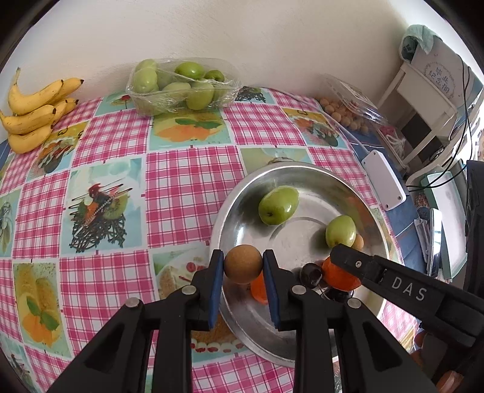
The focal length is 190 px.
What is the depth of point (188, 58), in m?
0.266
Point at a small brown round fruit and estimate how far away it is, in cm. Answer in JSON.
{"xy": [242, 264], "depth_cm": 10.8}
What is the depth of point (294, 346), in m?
0.143
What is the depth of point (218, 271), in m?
0.094
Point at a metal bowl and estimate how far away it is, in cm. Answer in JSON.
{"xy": [296, 242], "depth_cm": 20.8}
